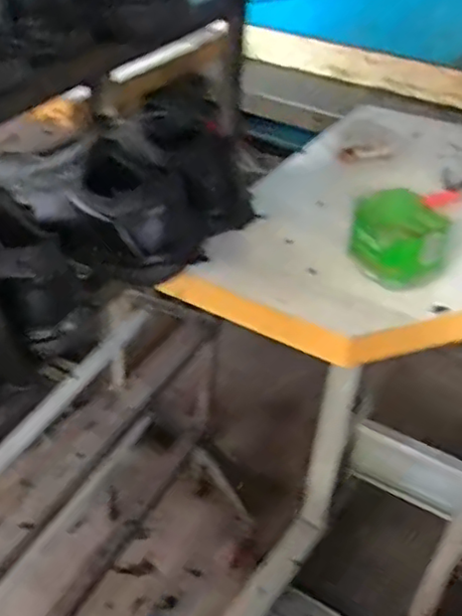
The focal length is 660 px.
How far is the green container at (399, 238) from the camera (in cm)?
63.8
